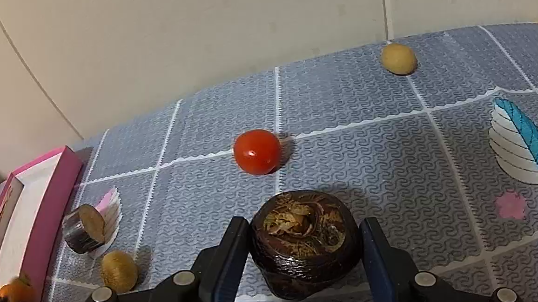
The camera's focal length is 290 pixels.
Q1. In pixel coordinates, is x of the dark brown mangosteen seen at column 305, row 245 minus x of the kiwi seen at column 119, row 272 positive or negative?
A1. positive

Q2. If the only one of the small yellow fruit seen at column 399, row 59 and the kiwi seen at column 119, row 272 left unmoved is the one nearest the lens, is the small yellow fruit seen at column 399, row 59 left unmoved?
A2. no

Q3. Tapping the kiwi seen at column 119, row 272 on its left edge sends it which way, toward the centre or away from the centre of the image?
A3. toward the centre

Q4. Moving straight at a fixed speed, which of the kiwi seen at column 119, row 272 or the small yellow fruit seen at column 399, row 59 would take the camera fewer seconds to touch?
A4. the kiwi

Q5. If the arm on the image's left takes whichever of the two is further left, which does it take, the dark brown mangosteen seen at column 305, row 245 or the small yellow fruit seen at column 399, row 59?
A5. the dark brown mangosteen

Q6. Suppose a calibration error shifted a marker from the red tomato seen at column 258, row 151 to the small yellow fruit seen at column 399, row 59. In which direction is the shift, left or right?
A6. right

